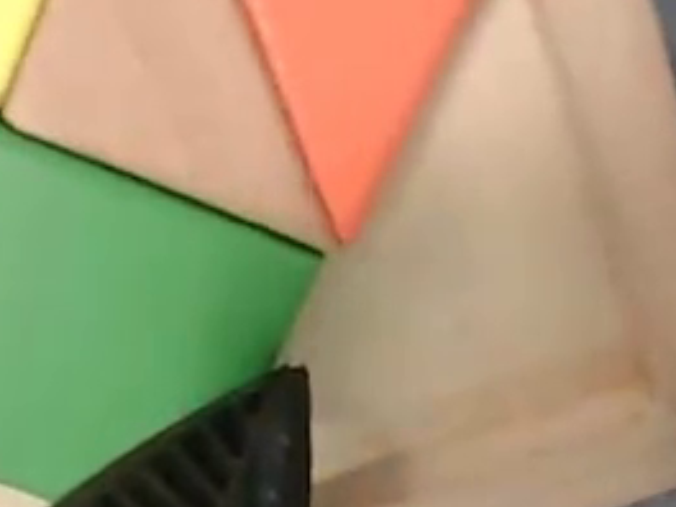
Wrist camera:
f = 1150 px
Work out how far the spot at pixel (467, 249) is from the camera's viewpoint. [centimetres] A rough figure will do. 12 centimetres
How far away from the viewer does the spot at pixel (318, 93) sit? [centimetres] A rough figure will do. 11 centimetres
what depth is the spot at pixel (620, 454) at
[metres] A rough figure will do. 0.13 metres
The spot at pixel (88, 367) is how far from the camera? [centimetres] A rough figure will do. 12 centimetres
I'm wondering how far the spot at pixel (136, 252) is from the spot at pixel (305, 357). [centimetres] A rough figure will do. 2 centimetres
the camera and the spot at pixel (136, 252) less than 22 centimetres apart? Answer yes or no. yes
